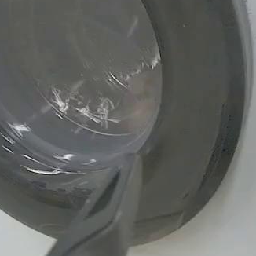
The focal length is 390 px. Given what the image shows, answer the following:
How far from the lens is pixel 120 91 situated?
51.3 cm

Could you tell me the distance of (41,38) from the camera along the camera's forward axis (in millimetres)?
543

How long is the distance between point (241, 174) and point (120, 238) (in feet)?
1.194

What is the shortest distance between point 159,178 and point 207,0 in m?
0.203

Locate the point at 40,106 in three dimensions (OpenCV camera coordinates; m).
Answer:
(-0.124, -0.031, 0.597)

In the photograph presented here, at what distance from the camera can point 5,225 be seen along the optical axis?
0.683m

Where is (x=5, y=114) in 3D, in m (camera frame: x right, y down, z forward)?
(-0.174, -0.019, 0.604)

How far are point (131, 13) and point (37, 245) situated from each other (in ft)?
1.369

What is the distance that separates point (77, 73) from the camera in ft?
1.763

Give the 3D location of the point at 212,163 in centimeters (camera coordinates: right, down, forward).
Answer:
(8.5, 3.6, 38.3)

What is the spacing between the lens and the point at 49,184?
545mm

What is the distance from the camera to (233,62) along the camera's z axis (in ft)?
1.086

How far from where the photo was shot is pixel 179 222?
44.2cm

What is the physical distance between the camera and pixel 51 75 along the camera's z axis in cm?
56.0

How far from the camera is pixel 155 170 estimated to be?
1.436ft
